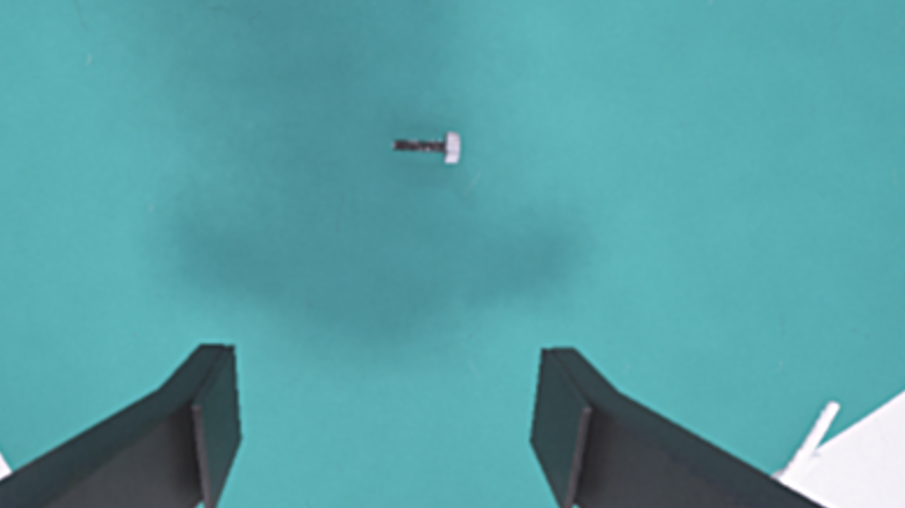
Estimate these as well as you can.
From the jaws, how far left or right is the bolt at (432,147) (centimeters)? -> 1.5 centimeters to the right.
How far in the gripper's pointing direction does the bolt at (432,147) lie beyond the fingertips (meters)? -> ~0.074 meters.
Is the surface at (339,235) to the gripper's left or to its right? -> Left.
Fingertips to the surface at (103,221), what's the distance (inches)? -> ~4.9 inches.
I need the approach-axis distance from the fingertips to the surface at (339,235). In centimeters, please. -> ~8.1 centimeters.
